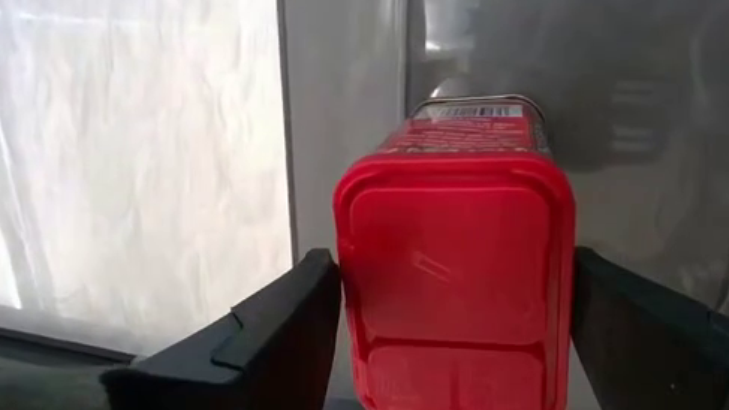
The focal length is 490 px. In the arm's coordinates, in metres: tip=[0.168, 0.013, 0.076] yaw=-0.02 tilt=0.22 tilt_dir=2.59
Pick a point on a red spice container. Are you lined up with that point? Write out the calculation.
Red spice container: at (455, 289)
Going straight down, the gripper lands at: (450, 275)
Error right in the picture ≈ 0.003 m
Error up in the picture ≈ 0.003 m
Picture right, in the arm's axes = (cos(yaw), sin(yaw)) = (cos(-0.02), sin(-0.02)) = (1.000, -0.020)
Picture up, in the arm's axes = (-sin(yaw), cos(yaw)) = (0.020, 1.000)
Move = error right × picture right + error up × picture up = 0.003 × (1.000, -0.020) + 0.003 × (0.020, 1.000) = (0.003, 0.003) m
Target = tip + move = (0.168, 0.013) + (0.003, 0.003) = (0.171, 0.016) m
Distance to move = √(0.003² + 0.003²) = 0.004 m
Lined up (within 0.02 m)? 0.004 < 0.02, so yes
